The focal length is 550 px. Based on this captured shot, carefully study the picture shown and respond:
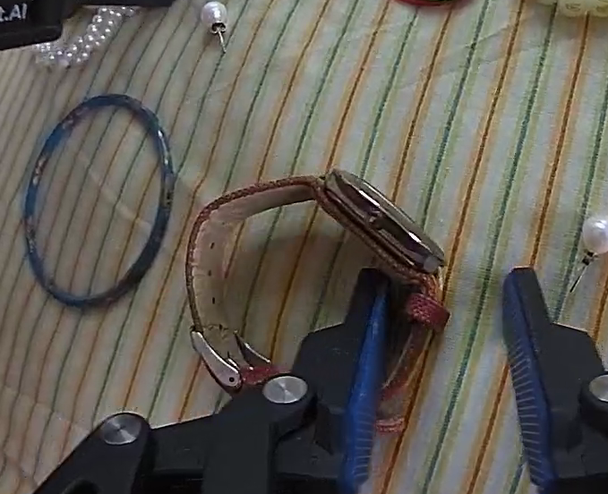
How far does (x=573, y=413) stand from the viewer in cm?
7.3

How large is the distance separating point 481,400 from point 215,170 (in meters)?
0.092

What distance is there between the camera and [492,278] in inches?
4.66

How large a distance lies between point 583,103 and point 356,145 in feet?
0.189

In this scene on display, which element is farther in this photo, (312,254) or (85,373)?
(85,373)

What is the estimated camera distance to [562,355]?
0.277 ft

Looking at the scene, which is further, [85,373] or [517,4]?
[85,373]

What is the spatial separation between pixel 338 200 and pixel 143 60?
0.325ft

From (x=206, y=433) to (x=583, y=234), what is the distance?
88mm

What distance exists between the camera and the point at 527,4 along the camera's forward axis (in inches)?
4.94

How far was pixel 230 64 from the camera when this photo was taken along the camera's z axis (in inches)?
6.21

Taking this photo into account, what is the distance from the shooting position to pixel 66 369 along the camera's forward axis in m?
0.163

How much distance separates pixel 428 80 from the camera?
0.132 meters

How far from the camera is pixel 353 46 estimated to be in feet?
0.469

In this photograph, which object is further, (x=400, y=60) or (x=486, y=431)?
(x=400, y=60)

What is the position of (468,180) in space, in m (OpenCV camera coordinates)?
(0.038, -0.015, 0.124)

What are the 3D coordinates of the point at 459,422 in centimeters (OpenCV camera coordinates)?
(3.2, 4.0, 11.5)

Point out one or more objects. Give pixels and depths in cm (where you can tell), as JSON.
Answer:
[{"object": "red-brown strap", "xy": [208, 255], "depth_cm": 13.3}, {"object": "blue bangle", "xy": [99, 200]}]
